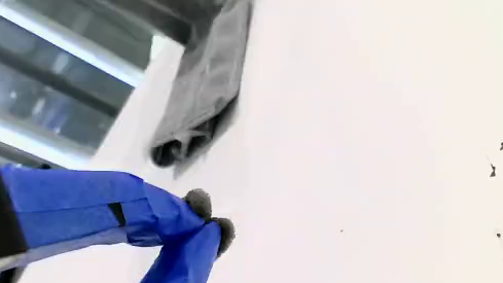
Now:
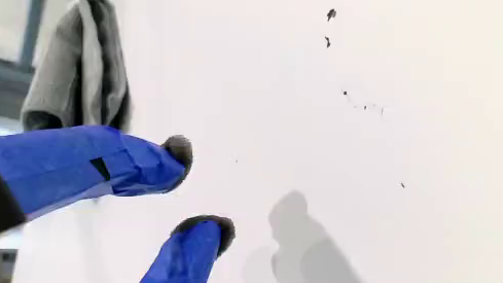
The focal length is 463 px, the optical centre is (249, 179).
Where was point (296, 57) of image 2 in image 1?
[449, 166]
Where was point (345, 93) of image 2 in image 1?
[498, 235]
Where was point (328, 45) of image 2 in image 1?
[492, 175]
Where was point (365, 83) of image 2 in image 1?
out of view
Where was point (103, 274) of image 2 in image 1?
hidden
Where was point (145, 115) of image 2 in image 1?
[252, 133]
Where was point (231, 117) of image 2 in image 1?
[351, 187]
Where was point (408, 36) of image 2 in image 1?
out of view
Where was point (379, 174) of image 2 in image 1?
out of view
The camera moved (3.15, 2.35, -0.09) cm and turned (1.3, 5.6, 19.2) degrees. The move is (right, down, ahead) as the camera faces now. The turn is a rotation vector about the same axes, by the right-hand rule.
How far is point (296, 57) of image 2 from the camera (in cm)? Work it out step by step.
Same point in image 1: (449, 166)
Lens distortion: small
Corrected for the turn = (449, 166) rotated by (-1.3, -5.6, -19.2) degrees = (385, 121)
Shift in x = 385 - 296 = 89 px
Pixels from centre = 385 - 249 = 136 px
Depth = (focal length * move right - pixels from centre * move ahead) / shift = (463 * 3.15 - 136 * (-0.09)) / 89 = (1458.45 - (-12.24)) / 89 = 1470.69 / 89 = 16.5 cm
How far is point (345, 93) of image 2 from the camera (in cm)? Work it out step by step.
Same point in image 1: (498, 235)
Lens distortion: small
Corrected for the turn = (498, 235) rotated by (-1.3, -5.6, -19.2) degrees = (449, 169)
Shift in x = 449 - 345 = 104 px
Pixels from centre = 449 - 249 = 200 px
Depth = (focal length * move right - pixels from centre * move ahead) / shift = (463 * 3.15 - 200 * (-0.09)) / 104 = (1458.45 - (-18)) / 104 = 1476.45 / 104 = 14.2 cm
